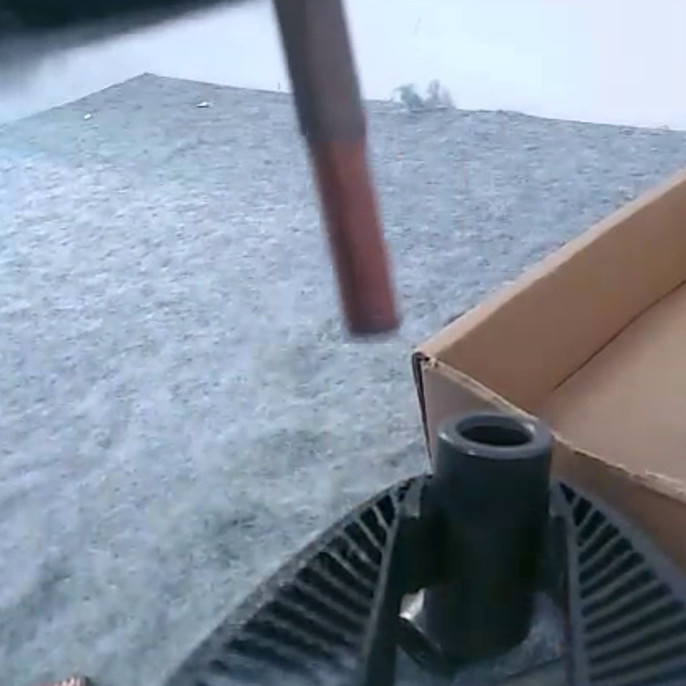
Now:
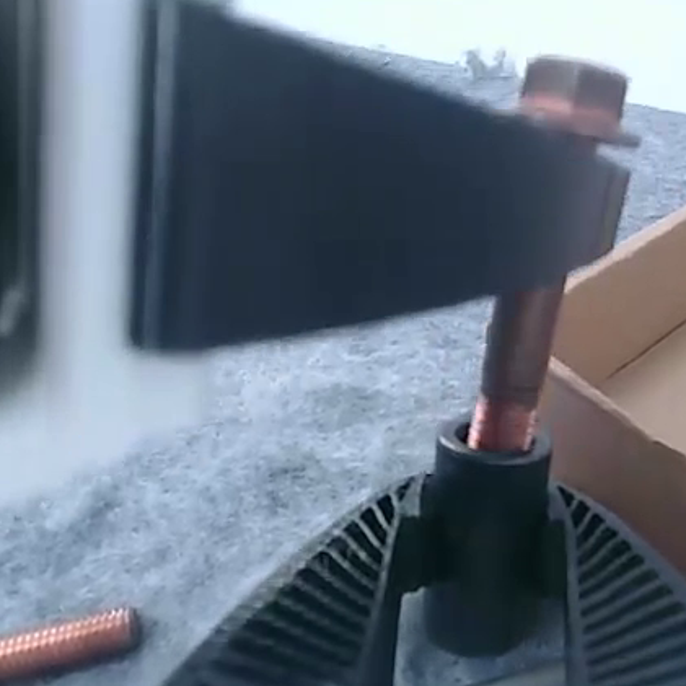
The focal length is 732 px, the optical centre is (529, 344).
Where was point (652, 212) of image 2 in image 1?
[591, 225]
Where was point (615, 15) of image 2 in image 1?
[538, 37]
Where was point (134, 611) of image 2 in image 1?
[87, 680]
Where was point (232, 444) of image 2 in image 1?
[180, 501]
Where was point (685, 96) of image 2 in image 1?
[616, 109]
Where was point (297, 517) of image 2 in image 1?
[248, 567]
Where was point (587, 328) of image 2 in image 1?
[523, 346]
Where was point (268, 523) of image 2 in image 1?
[219, 577]
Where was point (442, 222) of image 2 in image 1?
moved
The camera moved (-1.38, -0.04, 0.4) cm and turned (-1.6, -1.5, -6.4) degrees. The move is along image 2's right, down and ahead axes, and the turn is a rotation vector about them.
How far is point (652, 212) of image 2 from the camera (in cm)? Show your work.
Same point in image 1: (591, 225)
Lens distortion: small
Corrected for the turn = (591, 225) rotated by (1.6, 1.5, 6.4) degrees = (625, 212)
Parallax in x = 625 - 652 = -27 px
Pixels from centre = 625 - 529 = 96 px
Depth = (focal length * move right - pixels from centre * move ahead) / parallax = (732 * (-1.38) - 96 * 0.4) / (-27) = (-1010.16 - 38.4) / (-27) = -1048.56 / (-27) = 38.8 cm
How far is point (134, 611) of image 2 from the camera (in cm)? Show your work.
Same point in image 1: (87, 680)
Lens distortion: small
Corrected for the turn = (87, 680) rotated by (1.6, 1.5, 6.4) degrees = (85, 602)
Parallax in x = 85 - 134 = -49 px
Pixels from centre = 85 - 529 = -444 px
Depth = (focal length * move right - pixels from centre * move ahead) / parallax = (732 * (-1.38) - (-444) * 0.4) / (-49) = (-1010.16 - (-177.6)) / (-49) = -832.56 / (-49) = 17.0 cm
